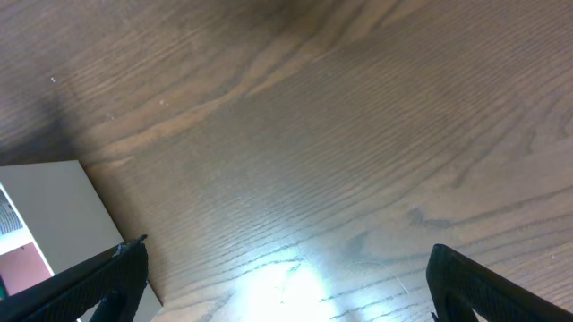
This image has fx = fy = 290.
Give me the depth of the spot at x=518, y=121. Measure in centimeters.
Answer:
28.7 cm
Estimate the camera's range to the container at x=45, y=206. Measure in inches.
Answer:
9.9 in
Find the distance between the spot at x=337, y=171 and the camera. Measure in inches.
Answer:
11.9 in
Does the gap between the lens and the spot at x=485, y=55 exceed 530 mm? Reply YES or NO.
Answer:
NO
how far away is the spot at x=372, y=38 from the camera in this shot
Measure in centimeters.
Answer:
29.1 cm
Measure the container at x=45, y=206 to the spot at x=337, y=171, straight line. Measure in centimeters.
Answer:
27.0 cm
